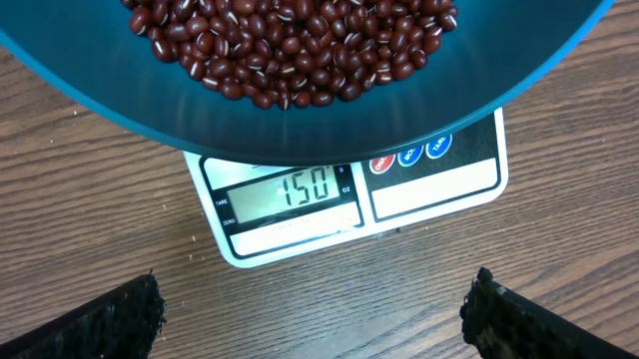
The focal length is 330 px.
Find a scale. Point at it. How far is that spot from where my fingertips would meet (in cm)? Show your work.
Where the fingertips would meet: at (317, 295), depth ≈ 9.5 cm
Scale: at (285, 210), depth ≈ 16.1 cm
Ahead = object depth - fingertip depth = 16.1 - 9.5 = 6.6 cm
Right of the fingertips ≈ -1.7 cm
Down from the fingertips ≈ -1.9 cm
Straight-line distance = √(ahead² + right² + down²) = √(6.6² + (-1.7)² + (-1.9)²) = 7.1 cm
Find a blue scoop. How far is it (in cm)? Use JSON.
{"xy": [70, 36], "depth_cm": 8.2}
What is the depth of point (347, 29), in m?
0.119
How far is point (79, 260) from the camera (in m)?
0.175
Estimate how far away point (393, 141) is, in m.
0.076
